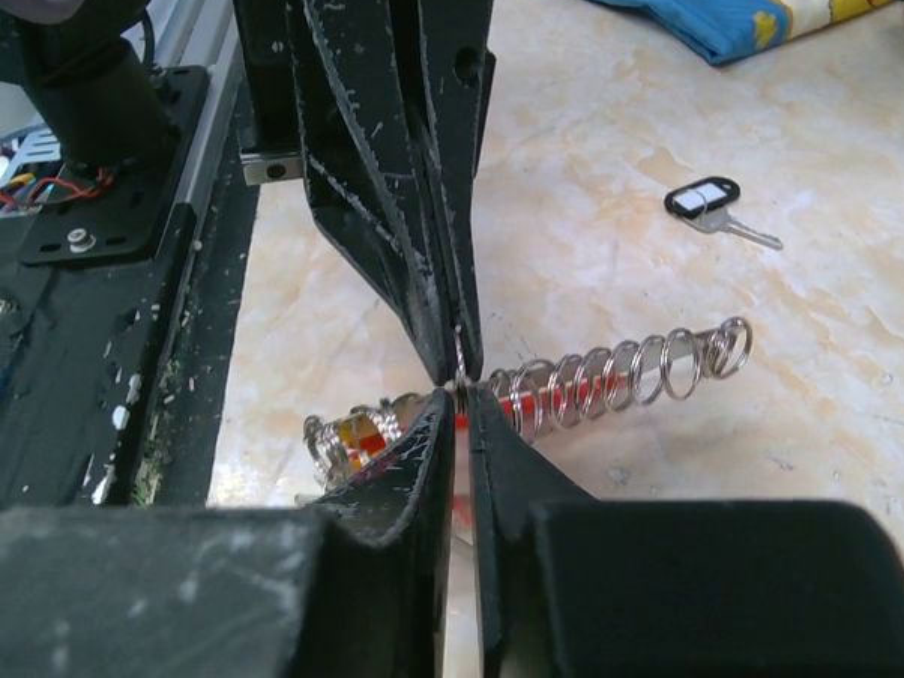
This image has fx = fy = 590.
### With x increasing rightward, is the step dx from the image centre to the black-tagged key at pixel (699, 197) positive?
Yes

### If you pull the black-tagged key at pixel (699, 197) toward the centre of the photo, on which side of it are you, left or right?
Left

